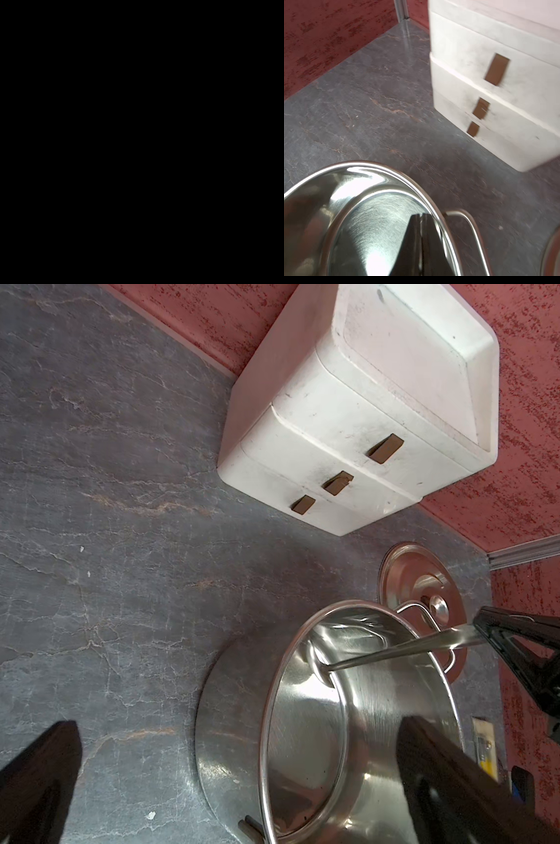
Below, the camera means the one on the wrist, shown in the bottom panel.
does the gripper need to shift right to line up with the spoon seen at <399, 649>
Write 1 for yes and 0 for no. 1
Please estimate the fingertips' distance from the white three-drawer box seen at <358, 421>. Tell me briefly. 0.35 meters away.
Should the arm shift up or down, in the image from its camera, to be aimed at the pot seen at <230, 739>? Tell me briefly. Nudge it down.
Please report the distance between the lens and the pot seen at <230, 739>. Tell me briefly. About 0.31 meters from the camera.
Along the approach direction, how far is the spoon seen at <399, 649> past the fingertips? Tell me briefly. Roughly 0.22 meters.
